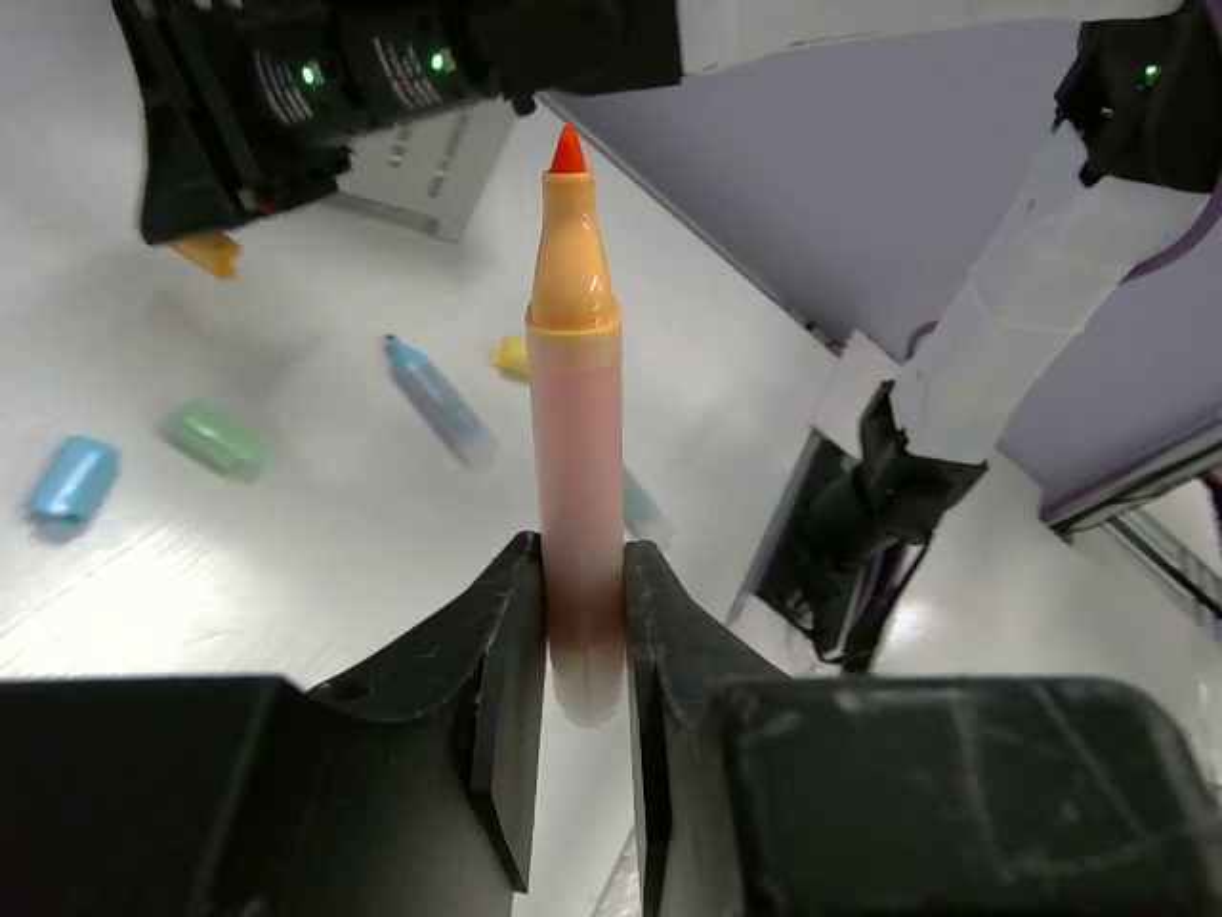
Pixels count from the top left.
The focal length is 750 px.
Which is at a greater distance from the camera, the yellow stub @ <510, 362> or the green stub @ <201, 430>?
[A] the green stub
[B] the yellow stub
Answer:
[B] the yellow stub
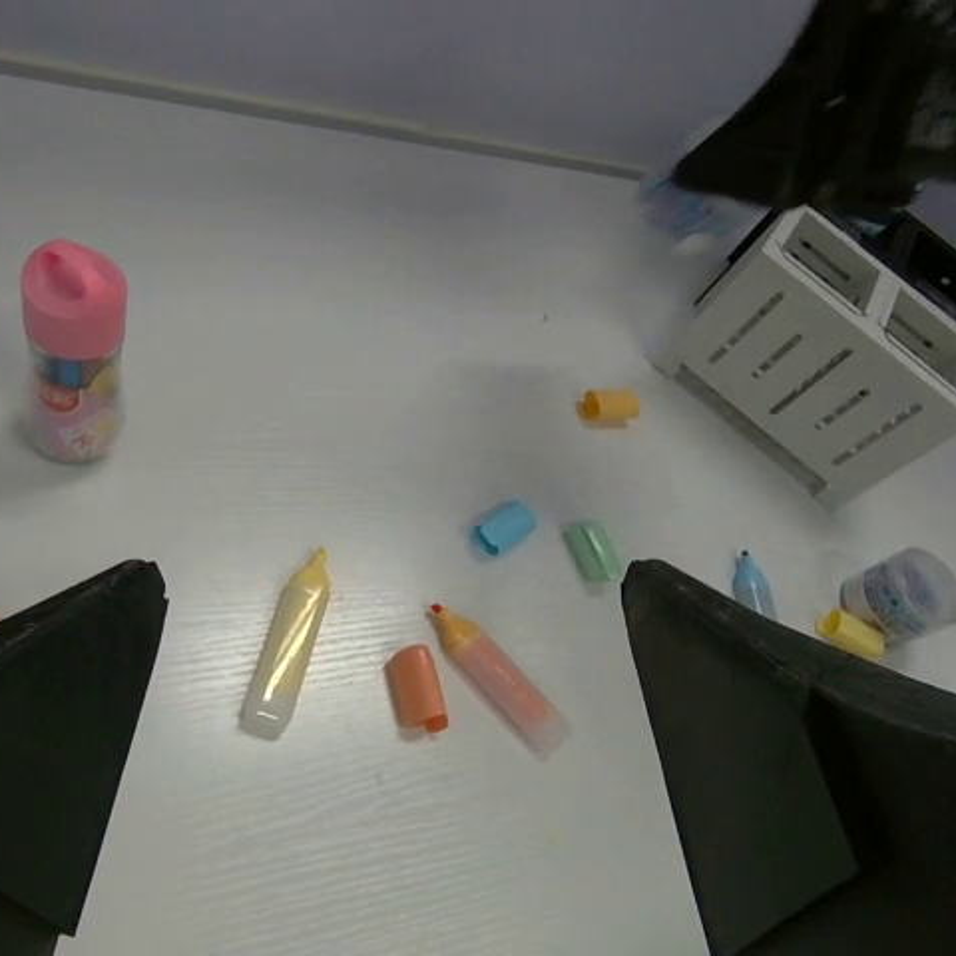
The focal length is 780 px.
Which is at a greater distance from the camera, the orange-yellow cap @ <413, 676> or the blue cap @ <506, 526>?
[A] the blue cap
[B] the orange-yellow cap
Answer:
[A] the blue cap
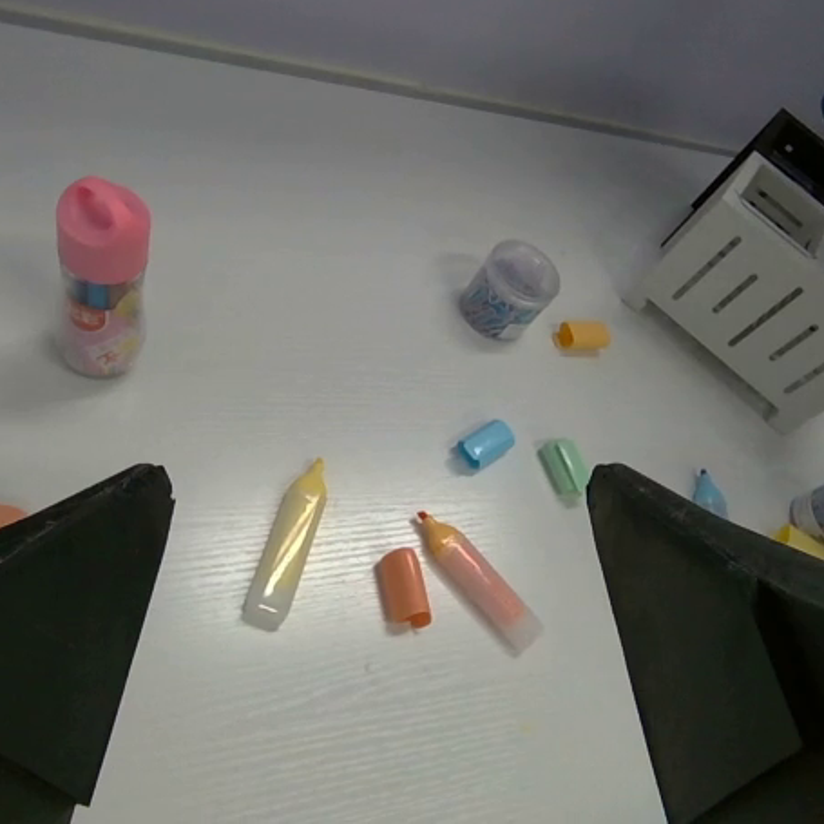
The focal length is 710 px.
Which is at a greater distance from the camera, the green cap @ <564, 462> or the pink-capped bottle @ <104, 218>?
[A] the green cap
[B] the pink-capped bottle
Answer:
[A] the green cap
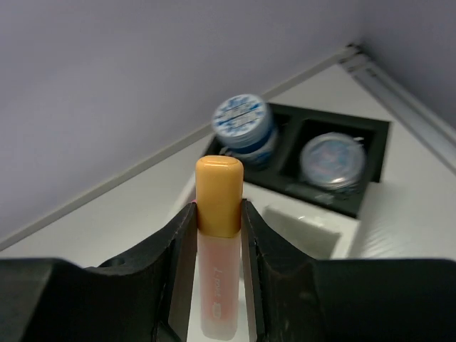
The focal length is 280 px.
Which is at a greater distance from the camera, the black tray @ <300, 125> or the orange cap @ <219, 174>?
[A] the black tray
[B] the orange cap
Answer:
[A] the black tray
